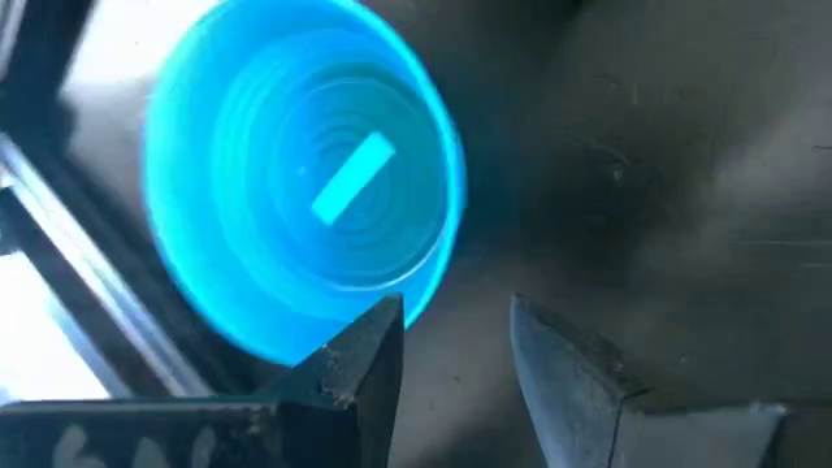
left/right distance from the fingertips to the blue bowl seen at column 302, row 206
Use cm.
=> 6 cm left
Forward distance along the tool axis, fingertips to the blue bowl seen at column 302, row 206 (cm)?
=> 9 cm
